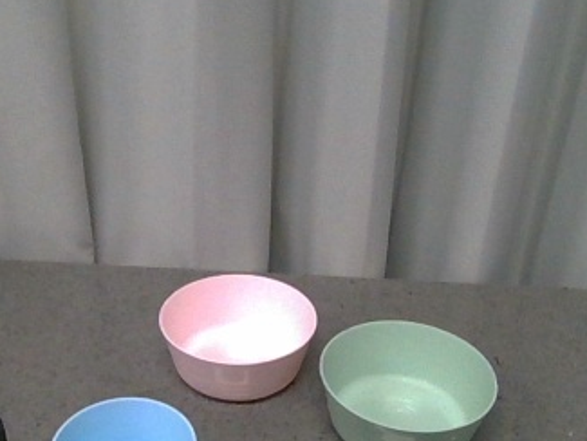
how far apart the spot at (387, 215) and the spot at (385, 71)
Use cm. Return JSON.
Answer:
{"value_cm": 14.0}
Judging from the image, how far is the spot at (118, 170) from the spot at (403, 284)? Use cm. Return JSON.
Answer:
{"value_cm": 28.8}
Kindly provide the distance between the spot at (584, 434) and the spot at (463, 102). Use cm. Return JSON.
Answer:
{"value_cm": 29.7}
